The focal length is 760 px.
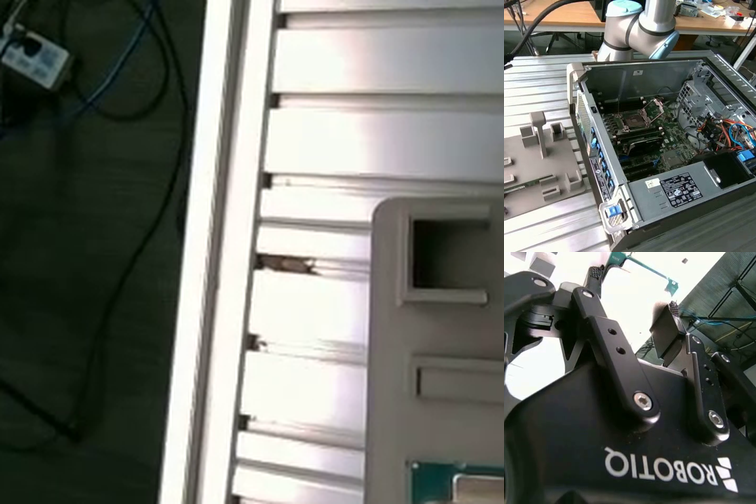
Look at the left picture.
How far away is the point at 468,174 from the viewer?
1.137 feet

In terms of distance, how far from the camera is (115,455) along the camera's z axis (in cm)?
111.3

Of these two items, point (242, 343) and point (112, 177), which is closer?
point (242, 343)

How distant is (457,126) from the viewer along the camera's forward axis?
1.147 feet

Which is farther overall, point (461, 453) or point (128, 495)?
point (128, 495)

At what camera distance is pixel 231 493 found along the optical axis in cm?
35.5

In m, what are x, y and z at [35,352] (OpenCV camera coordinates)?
(-0.342, 0.159, 1.156)

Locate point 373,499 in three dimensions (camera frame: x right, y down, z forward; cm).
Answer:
(5.2, 10.7, 33.3)

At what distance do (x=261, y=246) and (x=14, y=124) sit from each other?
0.951 metres

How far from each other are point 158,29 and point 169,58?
4.8 cm

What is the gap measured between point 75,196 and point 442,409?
92.5cm

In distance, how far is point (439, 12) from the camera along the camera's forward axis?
0.356 metres

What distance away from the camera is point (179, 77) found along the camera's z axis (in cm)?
113.4

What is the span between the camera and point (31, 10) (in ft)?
3.966

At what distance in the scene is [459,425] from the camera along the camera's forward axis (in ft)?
1.064

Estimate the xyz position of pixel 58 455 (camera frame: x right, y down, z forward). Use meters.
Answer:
(-0.301, 0.317, 1.137)

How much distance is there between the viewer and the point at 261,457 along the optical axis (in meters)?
0.354

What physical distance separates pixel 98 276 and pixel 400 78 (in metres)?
0.852

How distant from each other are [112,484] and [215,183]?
2.830ft

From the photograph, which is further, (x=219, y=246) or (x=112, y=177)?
(x=112, y=177)

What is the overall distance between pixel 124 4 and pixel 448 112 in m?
0.911
